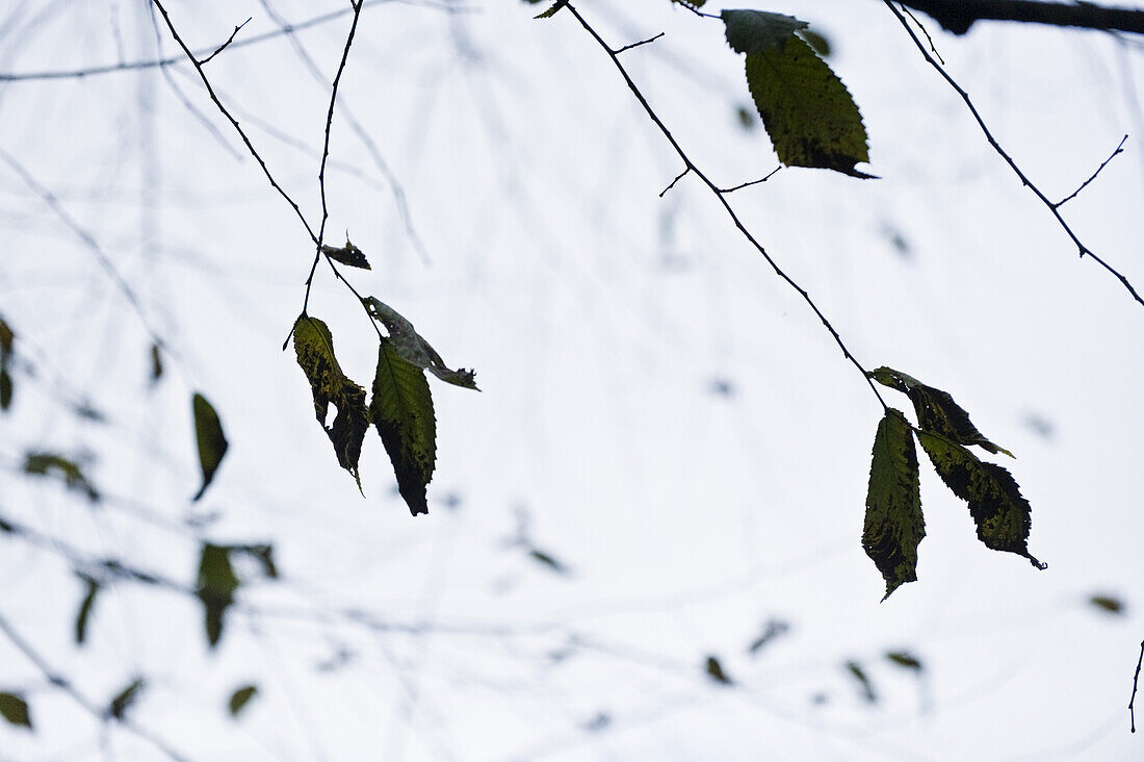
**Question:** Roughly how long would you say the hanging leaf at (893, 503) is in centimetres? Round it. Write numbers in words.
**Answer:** seven centimetres

